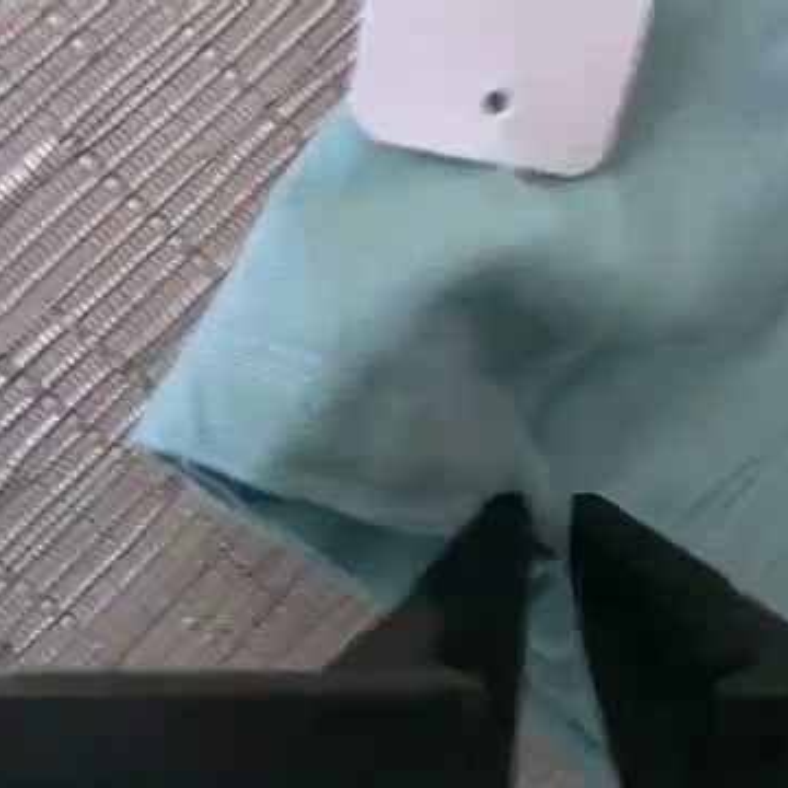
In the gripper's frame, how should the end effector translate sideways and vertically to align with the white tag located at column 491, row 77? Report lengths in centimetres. left: 0.9 cm; up: 6.4 cm
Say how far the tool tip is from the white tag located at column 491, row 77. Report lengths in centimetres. 6.5 cm
